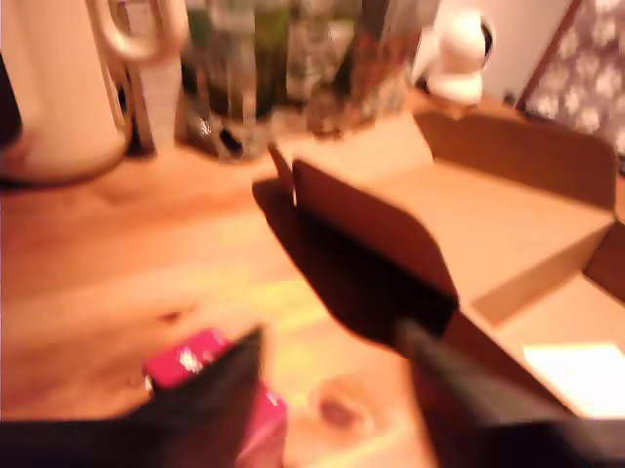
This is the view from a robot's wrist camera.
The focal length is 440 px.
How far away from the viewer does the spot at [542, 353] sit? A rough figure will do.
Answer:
Roughly 13in
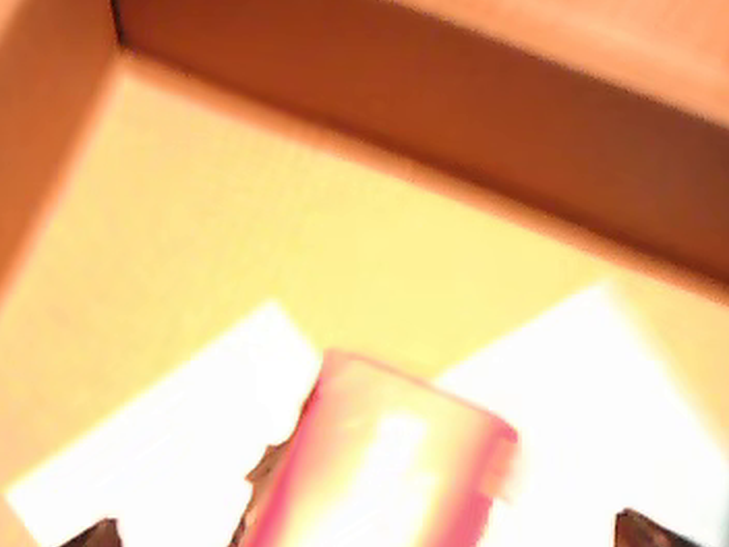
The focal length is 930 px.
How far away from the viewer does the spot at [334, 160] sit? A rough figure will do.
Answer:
Roughly 12in
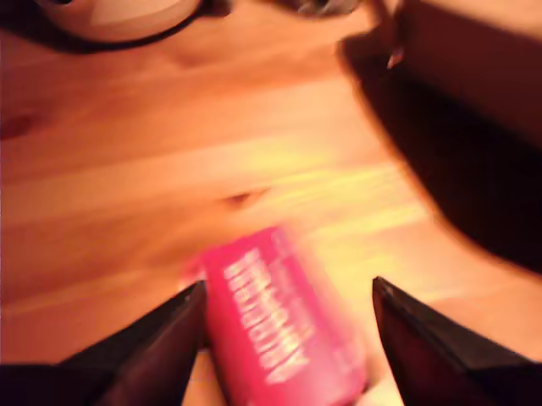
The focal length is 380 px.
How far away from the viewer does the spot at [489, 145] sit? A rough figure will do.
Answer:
Roughly 10in
